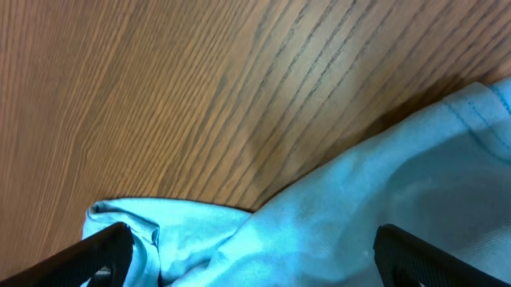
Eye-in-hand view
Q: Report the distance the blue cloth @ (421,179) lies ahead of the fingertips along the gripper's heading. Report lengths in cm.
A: 5 cm
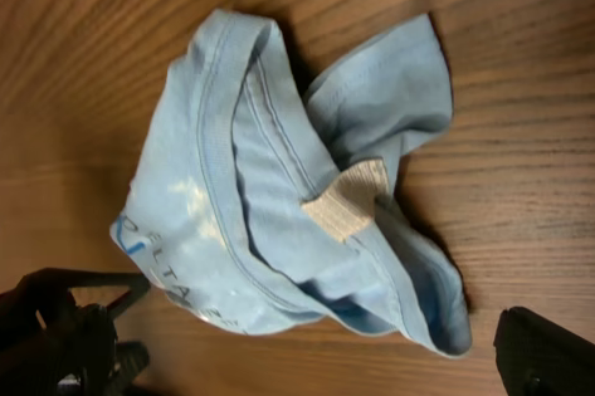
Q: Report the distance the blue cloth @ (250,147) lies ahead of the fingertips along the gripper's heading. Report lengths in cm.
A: 11 cm
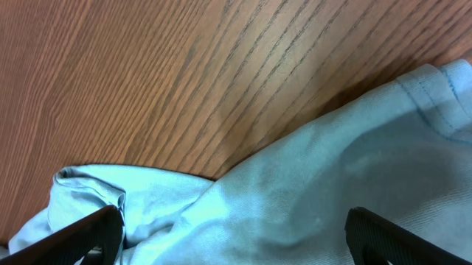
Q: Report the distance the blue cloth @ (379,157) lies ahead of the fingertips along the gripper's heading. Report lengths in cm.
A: 5 cm
